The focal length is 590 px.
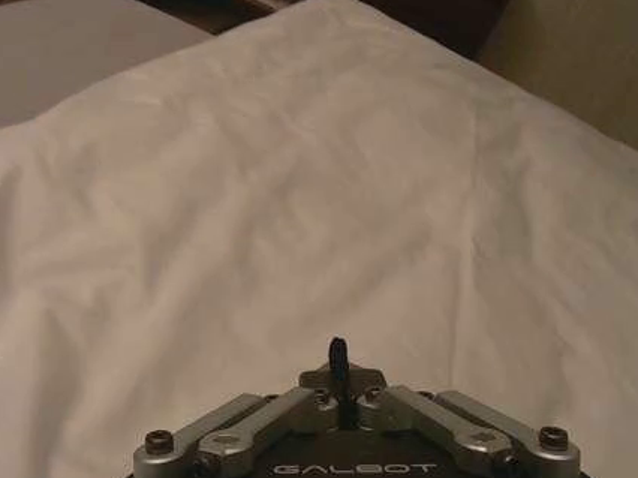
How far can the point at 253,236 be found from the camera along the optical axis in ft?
1.45

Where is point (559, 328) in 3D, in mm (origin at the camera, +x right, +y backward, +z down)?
(207, -513, 78)

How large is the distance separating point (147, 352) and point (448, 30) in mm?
2653

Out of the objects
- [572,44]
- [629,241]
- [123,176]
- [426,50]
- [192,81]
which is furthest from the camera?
[572,44]

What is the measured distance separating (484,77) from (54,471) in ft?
4.02

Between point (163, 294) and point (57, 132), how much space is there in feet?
0.69

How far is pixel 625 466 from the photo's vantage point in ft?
1.33

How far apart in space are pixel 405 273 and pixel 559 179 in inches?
19.18

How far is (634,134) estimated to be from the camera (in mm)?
3156

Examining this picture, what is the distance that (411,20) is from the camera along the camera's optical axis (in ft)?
8.76

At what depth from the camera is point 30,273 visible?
31.4 centimetres

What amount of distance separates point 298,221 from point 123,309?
0.653 feet

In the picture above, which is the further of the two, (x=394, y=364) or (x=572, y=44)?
(x=572, y=44)

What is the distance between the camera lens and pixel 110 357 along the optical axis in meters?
0.29

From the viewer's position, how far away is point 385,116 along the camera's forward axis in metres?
0.80

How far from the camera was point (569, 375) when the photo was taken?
462 mm

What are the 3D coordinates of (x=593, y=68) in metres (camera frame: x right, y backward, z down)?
(1.407, -3.055, -0.877)

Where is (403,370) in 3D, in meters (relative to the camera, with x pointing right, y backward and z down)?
(0.055, -0.390, 0.087)

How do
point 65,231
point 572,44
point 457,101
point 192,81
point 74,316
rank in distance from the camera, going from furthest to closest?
point 572,44
point 457,101
point 192,81
point 65,231
point 74,316

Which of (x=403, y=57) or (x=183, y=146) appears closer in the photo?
(x=183, y=146)

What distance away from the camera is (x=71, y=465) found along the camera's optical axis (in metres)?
0.23

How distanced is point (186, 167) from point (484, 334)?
0.896ft

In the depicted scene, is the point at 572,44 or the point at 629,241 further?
the point at 572,44
